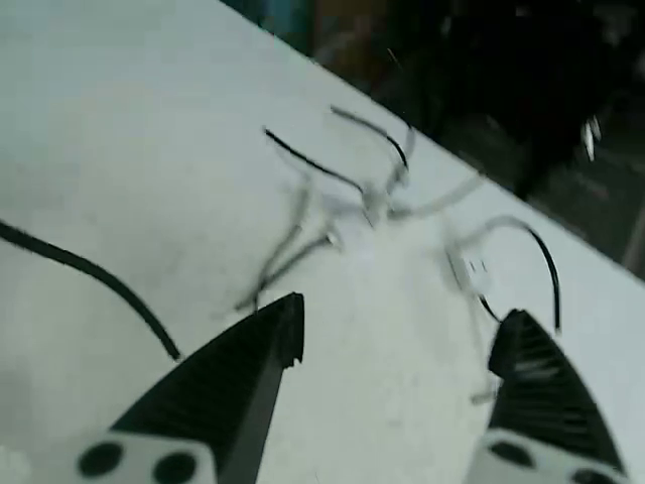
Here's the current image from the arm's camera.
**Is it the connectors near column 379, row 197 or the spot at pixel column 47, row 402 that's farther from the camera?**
connectors near column 379, row 197

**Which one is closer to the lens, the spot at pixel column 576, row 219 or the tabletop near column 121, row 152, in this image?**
tabletop near column 121, row 152

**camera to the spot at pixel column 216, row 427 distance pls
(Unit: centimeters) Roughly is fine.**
8

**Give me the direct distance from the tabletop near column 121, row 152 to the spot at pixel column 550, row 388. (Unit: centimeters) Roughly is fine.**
46

